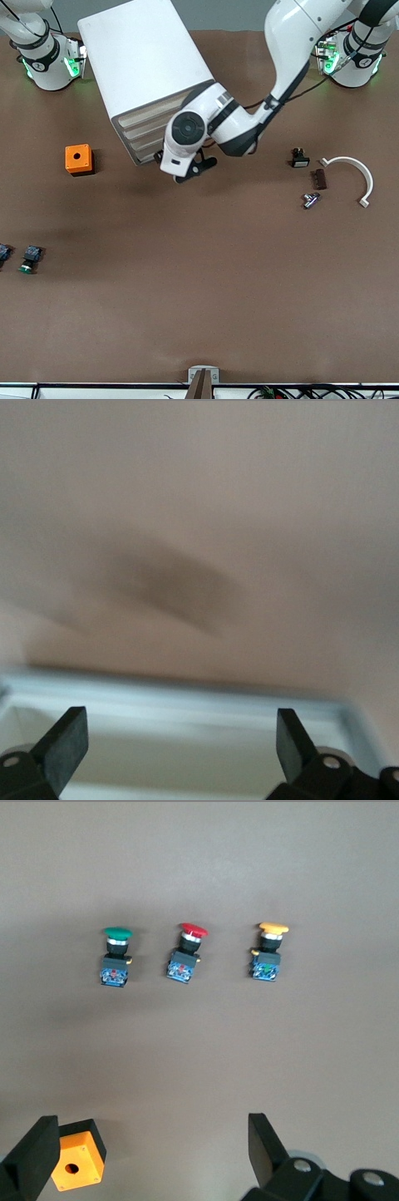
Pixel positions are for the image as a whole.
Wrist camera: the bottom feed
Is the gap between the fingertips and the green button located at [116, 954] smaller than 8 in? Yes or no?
No.
